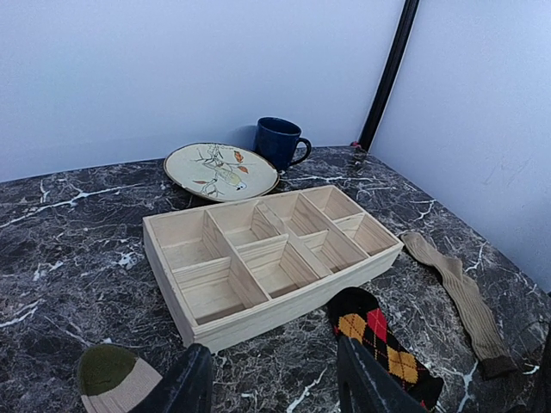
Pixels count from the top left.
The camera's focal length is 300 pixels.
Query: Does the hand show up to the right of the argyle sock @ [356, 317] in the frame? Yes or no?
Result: No
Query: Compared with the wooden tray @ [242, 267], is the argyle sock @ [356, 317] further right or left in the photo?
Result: Right
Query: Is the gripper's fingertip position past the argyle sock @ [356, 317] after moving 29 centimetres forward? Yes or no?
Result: Yes
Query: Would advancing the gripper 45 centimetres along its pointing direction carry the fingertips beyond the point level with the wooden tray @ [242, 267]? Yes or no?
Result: Yes
